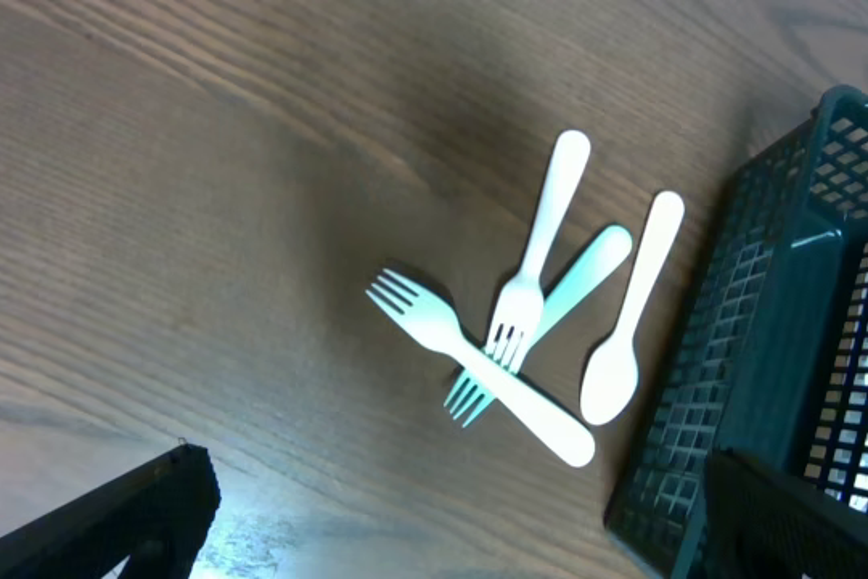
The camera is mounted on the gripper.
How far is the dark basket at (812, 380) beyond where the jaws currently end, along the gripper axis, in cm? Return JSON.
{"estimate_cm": 20.9}
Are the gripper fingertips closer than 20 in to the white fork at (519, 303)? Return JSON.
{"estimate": true}
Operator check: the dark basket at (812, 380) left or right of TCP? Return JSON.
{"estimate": "right"}
